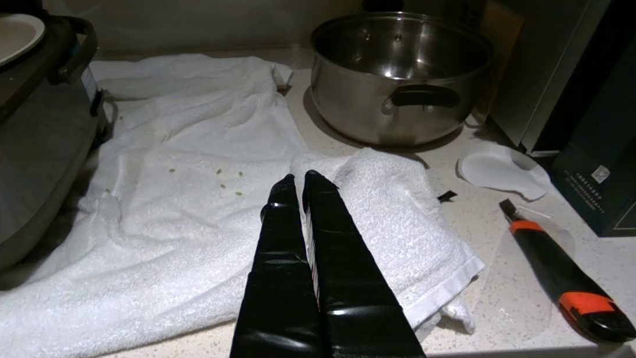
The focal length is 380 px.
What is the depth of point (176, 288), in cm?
35.6
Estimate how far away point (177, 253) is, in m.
0.385
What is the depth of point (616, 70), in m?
0.390
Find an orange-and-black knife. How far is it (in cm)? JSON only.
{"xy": [565, 274], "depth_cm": 35.9}
